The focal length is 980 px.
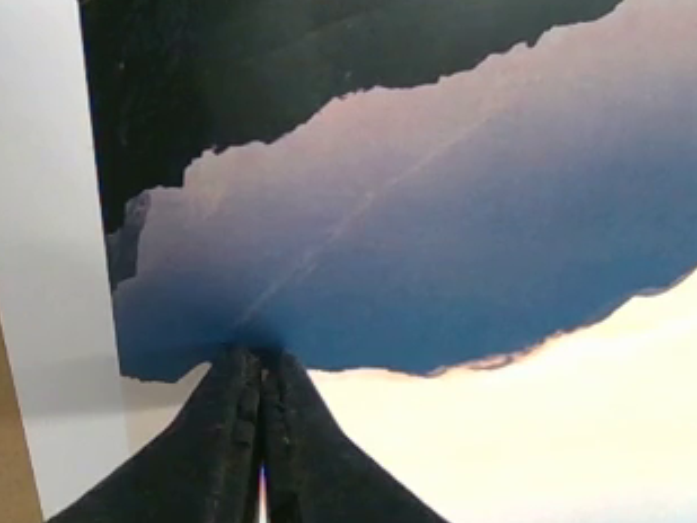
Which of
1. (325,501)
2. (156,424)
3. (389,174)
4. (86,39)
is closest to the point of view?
(325,501)

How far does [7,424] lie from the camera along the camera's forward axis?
151 millimetres

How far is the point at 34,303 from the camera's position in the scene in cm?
13.6

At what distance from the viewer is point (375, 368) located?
0.157 meters

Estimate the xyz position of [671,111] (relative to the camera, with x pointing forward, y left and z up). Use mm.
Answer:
(136, -44, 20)

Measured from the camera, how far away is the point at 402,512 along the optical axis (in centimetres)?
8.5

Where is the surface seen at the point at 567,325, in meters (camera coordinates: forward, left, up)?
(0.159, -0.035, -0.010)

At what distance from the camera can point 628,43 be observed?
128mm

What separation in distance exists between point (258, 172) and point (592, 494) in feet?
0.333

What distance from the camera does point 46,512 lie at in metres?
0.165

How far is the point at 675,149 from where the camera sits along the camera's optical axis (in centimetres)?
14.0

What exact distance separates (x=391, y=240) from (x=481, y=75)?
0.028m

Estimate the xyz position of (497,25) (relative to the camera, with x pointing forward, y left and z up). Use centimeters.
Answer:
(12.3, -1.8, 2.9)

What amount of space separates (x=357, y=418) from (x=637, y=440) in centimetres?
5.4

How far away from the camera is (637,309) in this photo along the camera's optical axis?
6.29 inches

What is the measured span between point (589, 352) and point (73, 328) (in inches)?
3.29

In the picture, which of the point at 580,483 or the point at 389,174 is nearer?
the point at 389,174

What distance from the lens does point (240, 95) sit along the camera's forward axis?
123mm

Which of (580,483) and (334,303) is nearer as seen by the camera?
(334,303)

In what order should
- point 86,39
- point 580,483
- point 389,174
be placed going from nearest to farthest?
point 86,39 → point 389,174 → point 580,483

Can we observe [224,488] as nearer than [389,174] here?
Yes

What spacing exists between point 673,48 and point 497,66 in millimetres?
23
